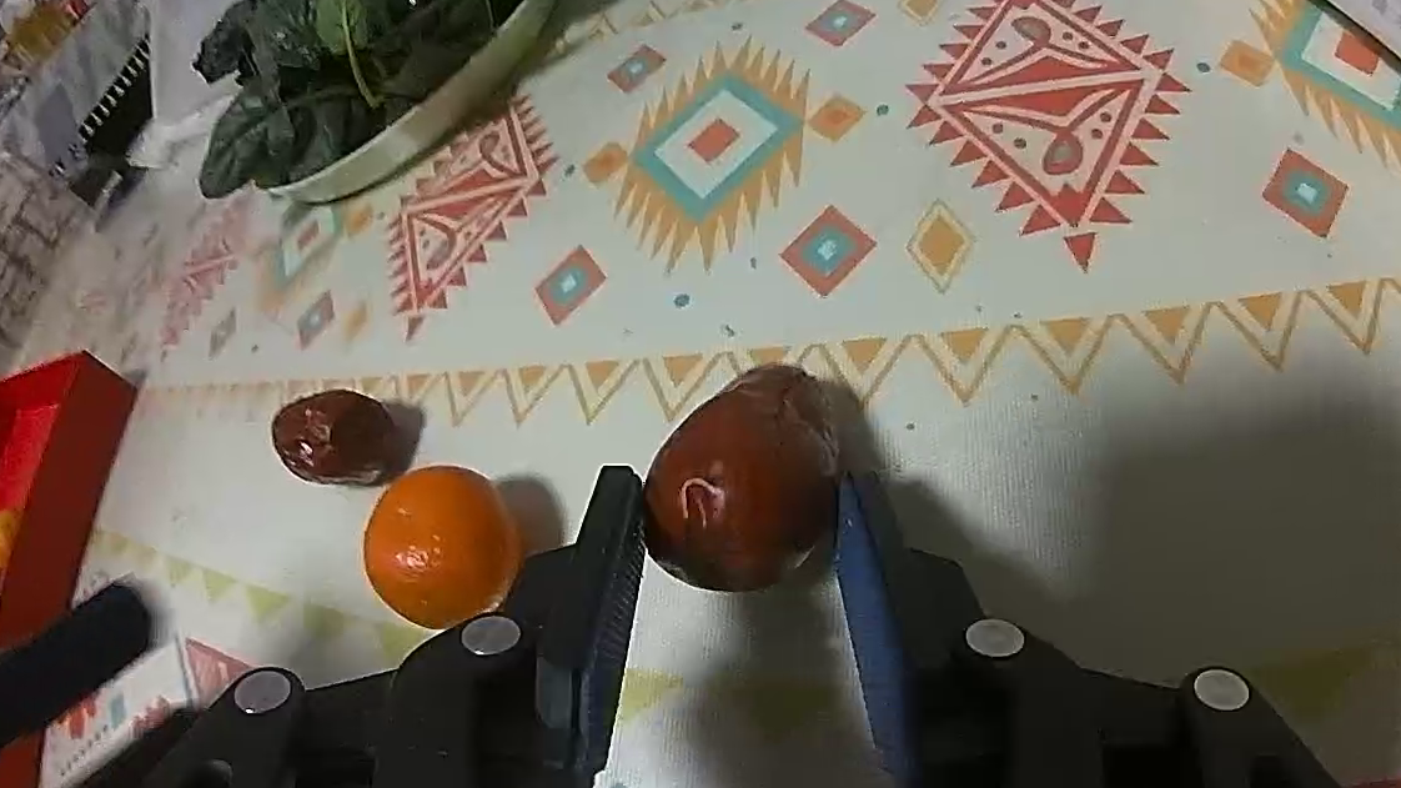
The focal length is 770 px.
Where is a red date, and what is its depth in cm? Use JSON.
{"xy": [744, 492], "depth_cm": 11.1}
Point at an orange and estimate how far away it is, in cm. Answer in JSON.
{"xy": [438, 542], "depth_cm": 14.0}
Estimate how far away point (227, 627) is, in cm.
17.9
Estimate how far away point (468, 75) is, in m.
0.261
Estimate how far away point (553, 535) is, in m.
0.159
